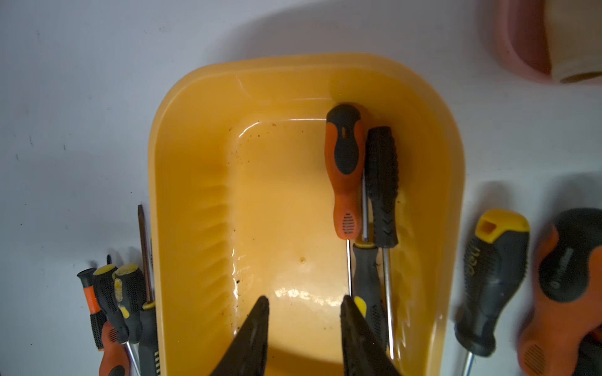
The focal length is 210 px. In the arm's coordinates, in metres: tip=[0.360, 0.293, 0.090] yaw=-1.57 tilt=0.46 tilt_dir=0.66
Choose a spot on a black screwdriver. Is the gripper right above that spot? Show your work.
Black screwdriver: pixel (496, 249)
Where the gripper would land: (329, 245)
Error right in the picture ≈ 0.097 m
Error up in the picture ≈ 0.015 m
Picture right, in the arm's axes = (cos(yaw), sin(yaw)) = (cos(-1.57), sin(-1.57)) = (0.001, -1.000)
Picture up, in the arm's axes = (-sin(yaw), cos(yaw)) = (1.000, 0.001)
Move = error right · picture right + error up · picture up = 0.097 · (0.001, -1.000) + 0.015 · (1.000, 0.001) = (0.015, -0.097) m
New position = tip + move = (0.360, 0.293) + (0.015, -0.097) = (0.375, 0.196) m
Distance to move = √(0.015² + (-0.097)²) = 0.098 m
Lined up (within 0.02 m)? 0.098 ≥ 0.02, so no
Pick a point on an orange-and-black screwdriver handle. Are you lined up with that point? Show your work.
Orange-and-black screwdriver handle: pixel (343, 145)
Where the gripper would land: (329, 245)
Error right in the picture ≈ 0.012 m
Error up in the picture ≈ 0.071 m
Picture right, in the arm's axes = (cos(yaw), sin(yaw)) = (cos(-1.57), sin(-1.57)) = (0.001, -1.000)
Picture up, in the arm's axes = (-sin(yaw), cos(yaw)) = (1.000, 0.001)
Move = error right · picture right + error up · picture up = 0.012 · (0.001, -1.000) + 0.071 · (1.000, 0.001) = (0.071, -0.012) m
New position = tip + move = (0.360, 0.293) + (0.071, -0.012) = (0.431, 0.281) m
Distance to move = √(0.071² + (-0.012)²) = 0.072 m
Lined up (within 0.02 m)? 0.072 ≥ 0.02, so no
